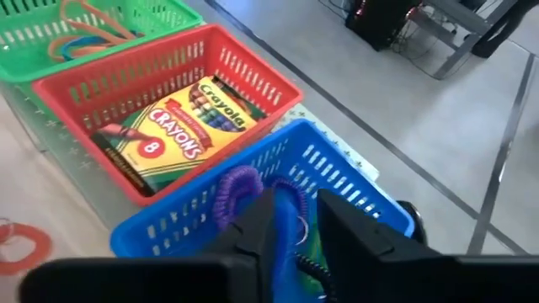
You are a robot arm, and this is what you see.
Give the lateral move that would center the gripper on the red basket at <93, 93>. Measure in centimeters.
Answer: 13.8 to the left
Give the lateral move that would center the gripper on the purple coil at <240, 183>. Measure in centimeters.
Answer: 3.2 to the left
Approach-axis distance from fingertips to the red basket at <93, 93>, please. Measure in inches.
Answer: 3.6
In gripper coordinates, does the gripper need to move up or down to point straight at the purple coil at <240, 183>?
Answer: down
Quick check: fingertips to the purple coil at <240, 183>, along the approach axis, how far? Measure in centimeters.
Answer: 5.1
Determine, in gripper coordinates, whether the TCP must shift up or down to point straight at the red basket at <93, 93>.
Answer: up
